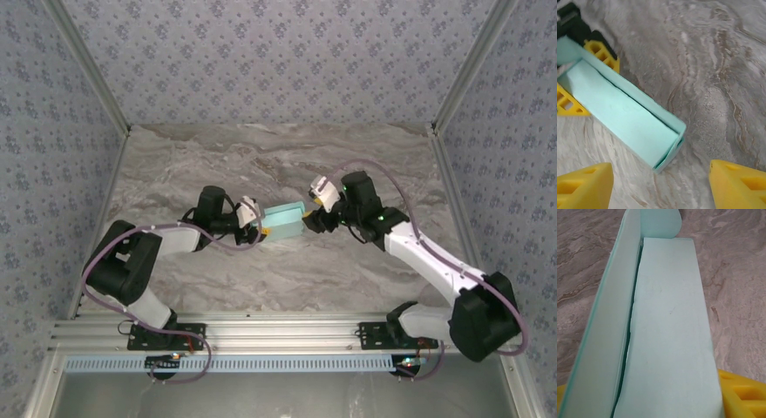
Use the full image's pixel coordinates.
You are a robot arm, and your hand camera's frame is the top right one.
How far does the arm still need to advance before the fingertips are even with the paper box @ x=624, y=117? 8.1cm
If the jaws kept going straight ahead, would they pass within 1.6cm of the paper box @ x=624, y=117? no
